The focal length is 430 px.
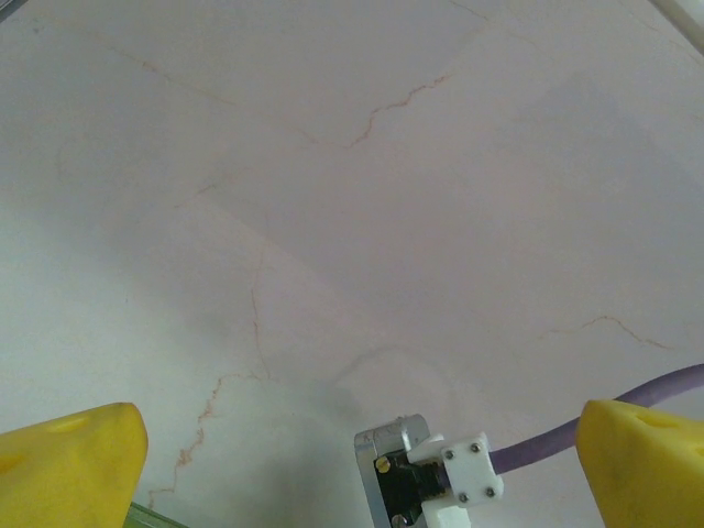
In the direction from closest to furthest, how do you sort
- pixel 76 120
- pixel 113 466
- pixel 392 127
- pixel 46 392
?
pixel 113 466, pixel 46 392, pixel 76 120, pixel 392 127

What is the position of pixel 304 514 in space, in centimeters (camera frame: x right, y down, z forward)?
(-2.6, 13.3, 22.7)

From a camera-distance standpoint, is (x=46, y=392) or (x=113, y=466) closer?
(x=113, y=466)

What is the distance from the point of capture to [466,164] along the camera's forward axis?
29.6 cm

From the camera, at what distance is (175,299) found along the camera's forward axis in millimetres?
223

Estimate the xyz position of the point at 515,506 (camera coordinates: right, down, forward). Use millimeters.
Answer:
(102, 152, 268)

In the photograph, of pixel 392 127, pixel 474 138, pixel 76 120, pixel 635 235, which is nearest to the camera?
pixel 76 120

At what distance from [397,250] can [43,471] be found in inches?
8.67

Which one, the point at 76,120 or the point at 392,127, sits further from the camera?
the point at 392,127

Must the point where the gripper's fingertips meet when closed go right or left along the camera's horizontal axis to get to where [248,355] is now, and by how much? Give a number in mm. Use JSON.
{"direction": "left", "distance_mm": 57}

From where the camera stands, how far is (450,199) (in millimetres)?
287

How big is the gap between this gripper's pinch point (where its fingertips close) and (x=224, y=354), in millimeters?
150

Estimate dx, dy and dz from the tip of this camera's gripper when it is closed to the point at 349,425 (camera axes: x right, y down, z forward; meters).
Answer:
(-0.003, 0.056, 0.149)

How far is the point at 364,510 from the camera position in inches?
9.34

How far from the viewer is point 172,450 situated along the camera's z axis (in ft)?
0.695

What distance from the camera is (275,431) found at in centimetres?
22.9

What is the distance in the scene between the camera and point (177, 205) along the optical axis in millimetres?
230

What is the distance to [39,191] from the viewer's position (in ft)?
0.689

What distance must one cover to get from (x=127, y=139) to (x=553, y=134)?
0.292 meters

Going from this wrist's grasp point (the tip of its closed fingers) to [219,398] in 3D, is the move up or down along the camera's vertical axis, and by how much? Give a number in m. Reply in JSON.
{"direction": "down", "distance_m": 0.035}

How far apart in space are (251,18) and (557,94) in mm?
234

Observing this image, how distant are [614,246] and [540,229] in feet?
0.233

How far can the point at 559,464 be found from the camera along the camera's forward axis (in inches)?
11.17

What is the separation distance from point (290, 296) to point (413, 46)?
0.192 m

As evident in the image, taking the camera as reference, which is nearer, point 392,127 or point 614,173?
point 392,127

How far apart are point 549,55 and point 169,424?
369 mm

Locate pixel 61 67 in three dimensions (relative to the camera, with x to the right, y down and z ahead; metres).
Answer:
(-0.151, -0.102, 0.222)
